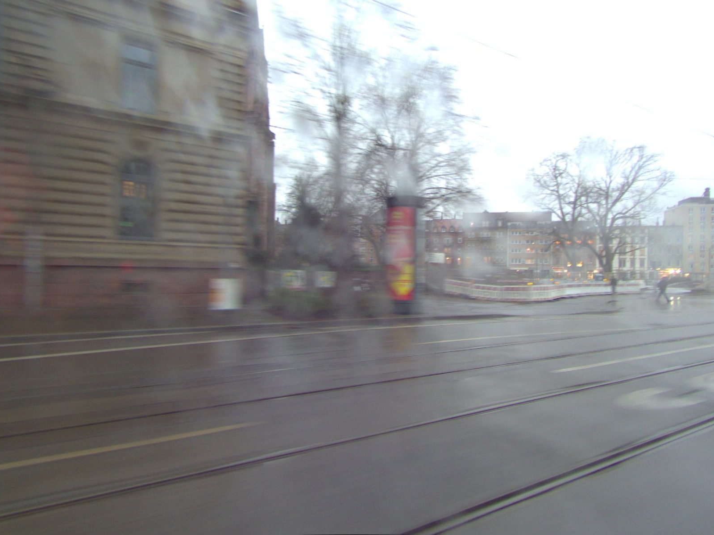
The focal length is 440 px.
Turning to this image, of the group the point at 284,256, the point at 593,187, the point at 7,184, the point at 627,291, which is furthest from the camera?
the point at 593,187

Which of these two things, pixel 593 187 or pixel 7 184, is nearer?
pixel 7 184

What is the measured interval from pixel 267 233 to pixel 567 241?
173 ft

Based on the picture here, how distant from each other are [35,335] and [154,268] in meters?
6.79

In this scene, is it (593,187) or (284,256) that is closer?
(284,256)

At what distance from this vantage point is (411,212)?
1675cm

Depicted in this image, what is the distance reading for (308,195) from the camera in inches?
999

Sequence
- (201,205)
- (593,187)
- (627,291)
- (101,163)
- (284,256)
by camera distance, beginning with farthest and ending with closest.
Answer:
(593,187), (627,291), (284,256), (201,205), (101,163)

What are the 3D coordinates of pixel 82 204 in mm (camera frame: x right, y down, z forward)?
(-9856, -2171, 15798)

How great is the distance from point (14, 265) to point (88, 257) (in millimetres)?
2127

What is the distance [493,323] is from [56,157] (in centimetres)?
2625

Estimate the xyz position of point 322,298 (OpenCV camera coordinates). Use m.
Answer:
(-1.10, 0.98, 14.16)

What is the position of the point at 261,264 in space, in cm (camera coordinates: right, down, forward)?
(-552, -19, 2547)

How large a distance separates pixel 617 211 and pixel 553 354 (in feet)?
223

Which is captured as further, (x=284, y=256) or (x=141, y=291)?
(x=284, y=256)

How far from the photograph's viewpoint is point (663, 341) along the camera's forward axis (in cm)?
1029

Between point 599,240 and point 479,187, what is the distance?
38620mm

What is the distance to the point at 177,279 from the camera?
17353 mm

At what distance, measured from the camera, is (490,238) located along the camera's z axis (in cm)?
3100

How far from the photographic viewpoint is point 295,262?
2464 centimetres

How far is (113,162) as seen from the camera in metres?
16.3

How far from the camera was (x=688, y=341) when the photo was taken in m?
10.1

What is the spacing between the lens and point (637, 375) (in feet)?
22.5
